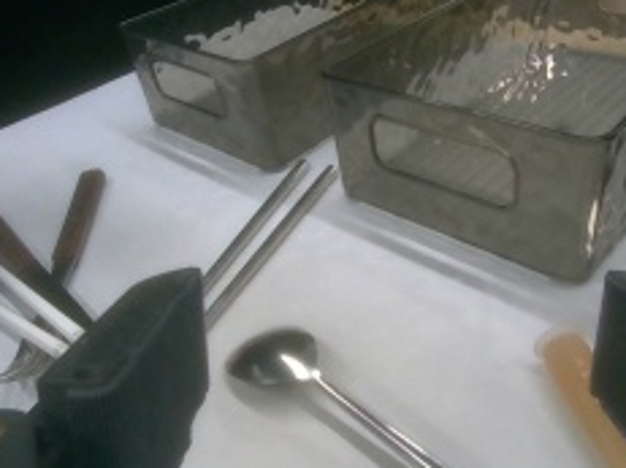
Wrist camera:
Between the spot at (510, 334) and the spot at (182, 17), the lens is nearest to the spot at (510, 334).
From where the picture was taken, the spot at (353, 374) is about 246 millimeters away.
The real-world distance between the spot at (353, 374) and the spot at (424, 87) is approximately 207 millimeters.
In this image, the depth of the spot at (424, 87) is roughly 376 millimeters.
